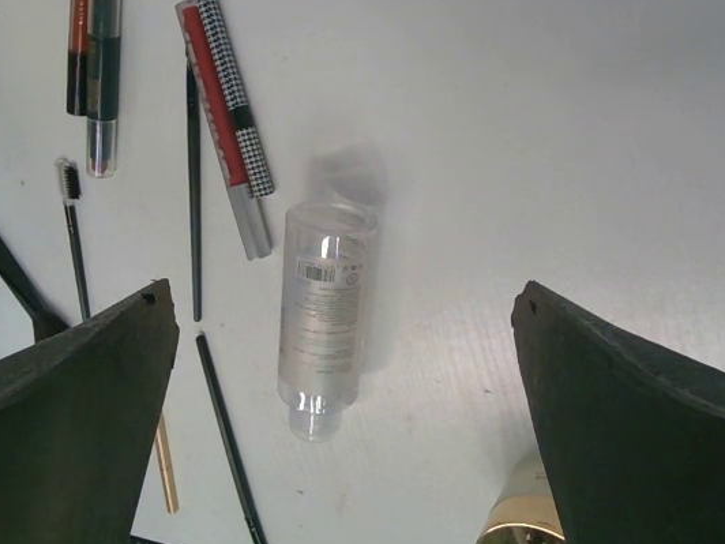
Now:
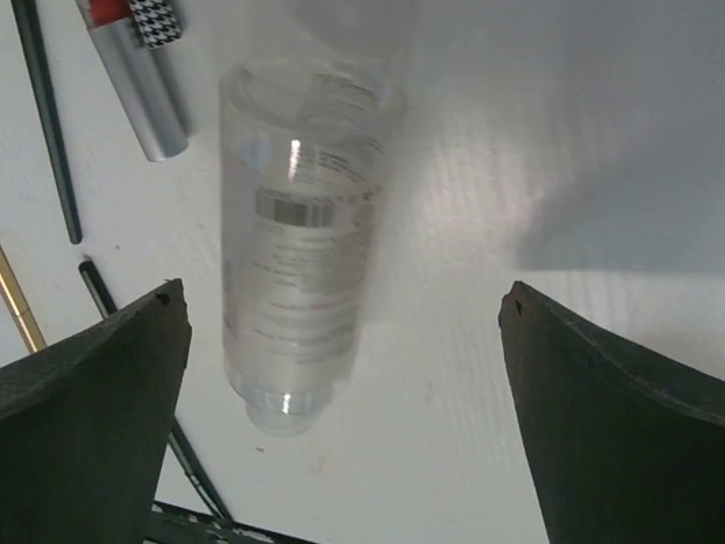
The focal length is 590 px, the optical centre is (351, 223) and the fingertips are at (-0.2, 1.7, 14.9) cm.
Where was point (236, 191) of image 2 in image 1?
[289, 268]
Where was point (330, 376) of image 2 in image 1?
[338, 390]
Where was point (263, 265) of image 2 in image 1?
[300, 304]
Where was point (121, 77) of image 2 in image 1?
[240, 213]
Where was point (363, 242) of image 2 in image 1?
[353, 295]
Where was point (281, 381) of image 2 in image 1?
[309, 385]
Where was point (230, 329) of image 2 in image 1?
[282, 352]
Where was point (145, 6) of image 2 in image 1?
[256, 177]
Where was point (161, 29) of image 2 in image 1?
[263, 188]
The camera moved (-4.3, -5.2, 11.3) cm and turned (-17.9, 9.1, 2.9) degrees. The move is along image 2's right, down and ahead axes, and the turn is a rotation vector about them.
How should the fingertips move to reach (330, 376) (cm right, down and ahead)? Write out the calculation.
Same point in image 1: (338, 390)
Lens distortion: small
Without the rotation = (338, 390) rotated by (17.9, -9.1, -2.9) degrees = (248, 205)
Disparity in y = 205 - 376 = -171 px
Pixels from centre = 205 - 223 = -18 px
Depth = (focal length · move down - pixels from centre · move ahead) / disparity = (590 · (-5.2) - (-18) · 11.3) / (-171) = (-3068 - (-203.4)) / (-171) = -2864.6 / (-171) = 16.8 cm
Right of the camera = (x - centre x) · depth / focal length = (330 - 351) · 16.8 / 590 = -0.6 cm
Down from the camera = (y - centre y) · depth / focal length = (376 - 223) · 16.8 / 590 = 4.4 cm
From the fingertips = (right, down, depth) - fingertips = (-0.6, 4.4, 16.8) - (-0.2, 1.7, 14.9) = (-0.4, 2.7, 1.9) cm
Would the fingertips close on that exact spot? no
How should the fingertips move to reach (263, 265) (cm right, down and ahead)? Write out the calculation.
Same point in image 1: (300, 304)
Lens distortion: small
Without the rotation = (300, 304) rotated by (17.9, -9.1, -2.9) degrees = (202, 123)
Disparity in y = 123 - 265 = -142 px
Pixels from centre = 123 - 223 = -100 px
Depth = (focal length · move down - pixels from centre · move ahead) / disparity = (590 · (-5.2) - (-100) · 11.3) / (-142) = (-3068 - (-1130)) / (-142) = -1938 / (-142) = 13.6 cm
Right of the camera = (x - centre x) · depth / focal length = (263 - 351) · 13.6 / 590 = -2.0 cm
Down from the camera = (y - centre y) · depth / focal length = (265 - 223) · 13.6 / 590 = 1.0 cm
From the fingertips = (right, down, depth) - fingertips = (-2.0, 1.0, 13.6) - (-0.2, 1.7, 14.9) = (-1.8, -0.7, -1.3) cm
Would the fingertips close on that exact spot? maybe
